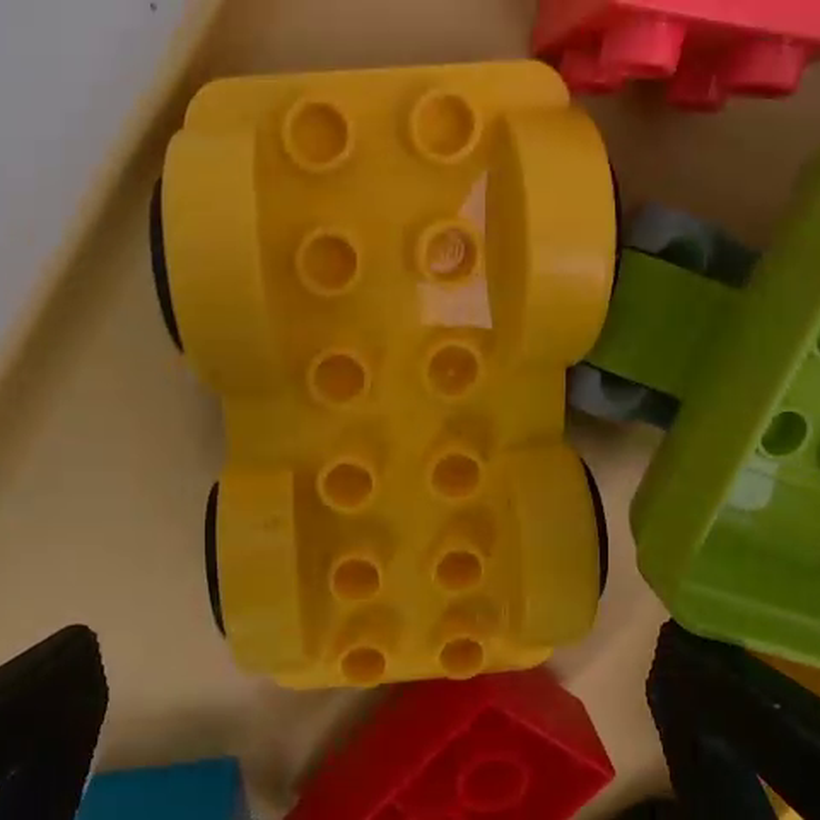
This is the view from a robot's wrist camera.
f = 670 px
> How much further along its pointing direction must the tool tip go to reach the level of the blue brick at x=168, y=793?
~0.020 m.
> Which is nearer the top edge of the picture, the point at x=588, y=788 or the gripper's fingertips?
The gripper's fingertips.
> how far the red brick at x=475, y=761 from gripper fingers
~0.045 m.
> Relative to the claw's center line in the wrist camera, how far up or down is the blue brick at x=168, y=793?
0.059 m down.
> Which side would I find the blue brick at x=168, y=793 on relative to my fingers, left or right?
Left.
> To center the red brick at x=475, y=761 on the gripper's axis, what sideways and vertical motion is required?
0.018 m right / 0.039 m down.
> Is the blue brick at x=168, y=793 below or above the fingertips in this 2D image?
Below.
